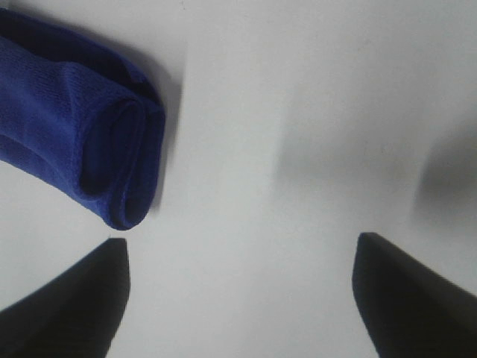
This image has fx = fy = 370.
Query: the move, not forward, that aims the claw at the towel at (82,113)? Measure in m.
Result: left by 0.069 m; up by 0.034 m
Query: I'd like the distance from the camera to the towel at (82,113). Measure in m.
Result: roughly 0.169 m
